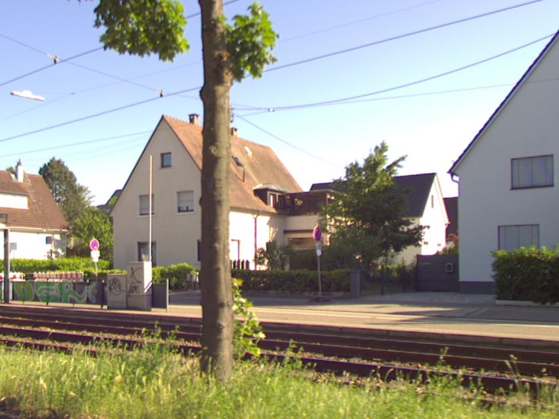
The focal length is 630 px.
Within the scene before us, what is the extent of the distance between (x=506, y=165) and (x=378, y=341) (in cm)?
1883

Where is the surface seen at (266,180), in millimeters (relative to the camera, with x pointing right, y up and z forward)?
(-1051, 2065, 47118)

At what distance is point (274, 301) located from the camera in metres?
27.9

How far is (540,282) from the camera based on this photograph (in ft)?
74.1

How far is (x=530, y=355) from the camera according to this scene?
1076 centimetres

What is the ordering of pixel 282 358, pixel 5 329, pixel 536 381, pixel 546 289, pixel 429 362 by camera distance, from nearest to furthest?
pixel 536 381 → pixel 429 362 → pixel 282 358 → pixel 5 329 → pixel 546 289

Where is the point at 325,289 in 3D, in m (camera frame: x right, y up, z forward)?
(1.86, -3.31, 27.10)

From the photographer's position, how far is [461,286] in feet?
102

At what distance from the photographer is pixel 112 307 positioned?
18799mm

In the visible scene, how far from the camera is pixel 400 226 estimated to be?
33274mm

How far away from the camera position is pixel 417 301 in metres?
26.9

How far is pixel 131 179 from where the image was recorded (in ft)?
136

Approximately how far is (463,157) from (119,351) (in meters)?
22.1

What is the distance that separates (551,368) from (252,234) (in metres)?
30.3

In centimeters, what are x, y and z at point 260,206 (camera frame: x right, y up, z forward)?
(-134, 22, 4246)

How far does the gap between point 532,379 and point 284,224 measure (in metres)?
34.9

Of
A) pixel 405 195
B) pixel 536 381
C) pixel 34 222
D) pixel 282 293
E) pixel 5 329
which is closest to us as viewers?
pixel 536 381

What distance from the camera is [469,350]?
1143 centimetres

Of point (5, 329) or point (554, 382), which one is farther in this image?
point (5, 329)

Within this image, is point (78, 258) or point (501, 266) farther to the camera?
point (78, 258)

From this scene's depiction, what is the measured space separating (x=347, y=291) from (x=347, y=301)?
404 mm

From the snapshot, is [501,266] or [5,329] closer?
[5,329]

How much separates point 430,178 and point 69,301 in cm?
4937
